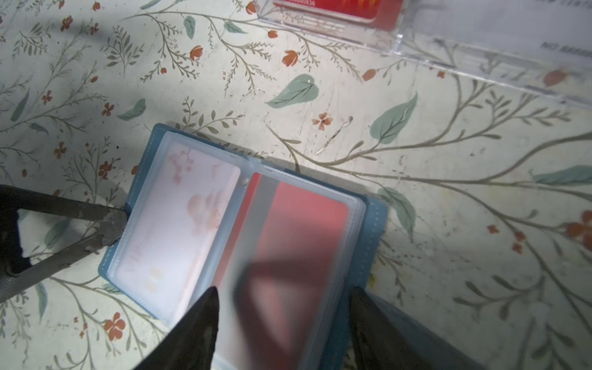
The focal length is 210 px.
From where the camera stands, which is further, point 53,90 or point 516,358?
point 53,90

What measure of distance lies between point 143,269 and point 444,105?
20.0 centimetres

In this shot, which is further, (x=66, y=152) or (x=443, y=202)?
(x=66, y=152)

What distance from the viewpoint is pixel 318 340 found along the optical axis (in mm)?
99

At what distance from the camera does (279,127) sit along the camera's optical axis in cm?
13.2

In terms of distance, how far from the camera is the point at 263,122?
5.32 inches

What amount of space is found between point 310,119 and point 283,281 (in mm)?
88

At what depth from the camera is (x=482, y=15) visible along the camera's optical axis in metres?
0.10

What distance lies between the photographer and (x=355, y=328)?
0.09m

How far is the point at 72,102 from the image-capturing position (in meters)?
0.19

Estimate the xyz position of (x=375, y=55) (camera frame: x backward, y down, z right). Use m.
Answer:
(-0.125, -0.071, 0.054)

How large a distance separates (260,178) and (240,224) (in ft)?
0.09

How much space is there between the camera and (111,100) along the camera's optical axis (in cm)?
17.4

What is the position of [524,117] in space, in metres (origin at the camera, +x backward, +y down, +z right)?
(-0.101, -0.029, 0.116)

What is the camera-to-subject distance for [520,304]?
8.8 centimetres

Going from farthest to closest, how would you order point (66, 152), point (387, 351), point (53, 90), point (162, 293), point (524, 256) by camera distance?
point (53, 90)
point (66, 152)
point (162, 293)
point (524, 256)
point (387, 351)

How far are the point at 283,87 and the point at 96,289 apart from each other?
179mm
